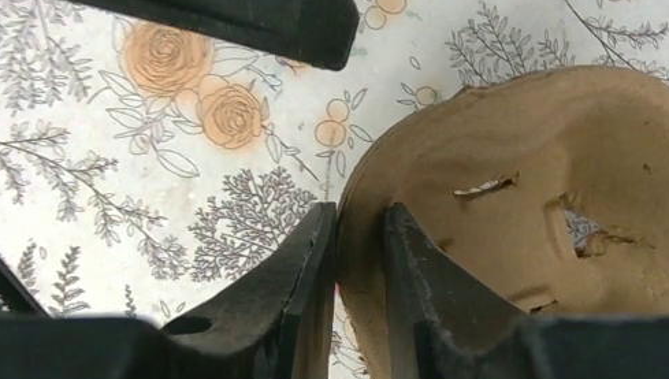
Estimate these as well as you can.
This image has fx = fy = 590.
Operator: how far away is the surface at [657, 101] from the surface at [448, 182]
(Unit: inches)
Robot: Approximately 2.2 in.
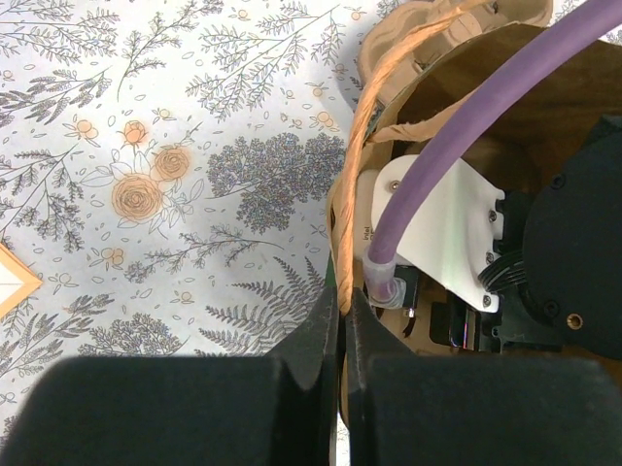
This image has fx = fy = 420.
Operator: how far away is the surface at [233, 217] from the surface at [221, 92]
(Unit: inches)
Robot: Approximately 4.4 in.
